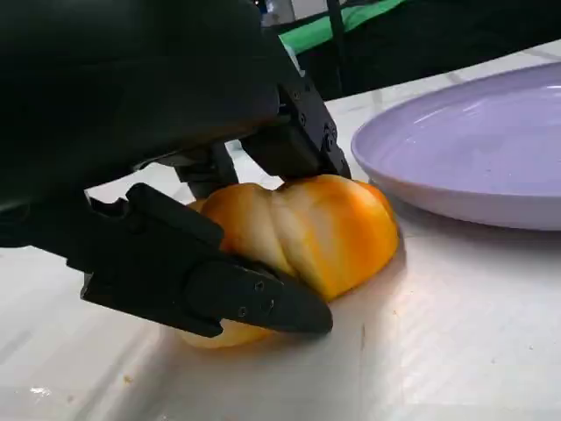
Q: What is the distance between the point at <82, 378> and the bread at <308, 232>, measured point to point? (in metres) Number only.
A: 0.12
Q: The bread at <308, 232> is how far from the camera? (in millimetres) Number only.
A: 128
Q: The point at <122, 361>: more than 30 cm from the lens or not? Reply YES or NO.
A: NO
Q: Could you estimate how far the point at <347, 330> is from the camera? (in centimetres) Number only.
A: 13
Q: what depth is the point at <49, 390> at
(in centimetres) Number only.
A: 15
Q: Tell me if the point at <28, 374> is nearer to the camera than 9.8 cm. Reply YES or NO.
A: NO
